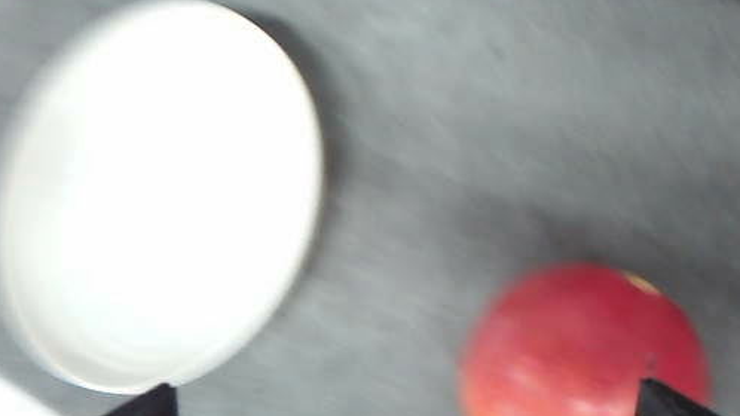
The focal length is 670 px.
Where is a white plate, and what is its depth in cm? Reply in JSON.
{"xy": [159, 171], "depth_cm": 37.1}
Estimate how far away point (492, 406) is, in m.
0.223
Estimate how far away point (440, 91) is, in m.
0.316
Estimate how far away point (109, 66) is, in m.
0.376
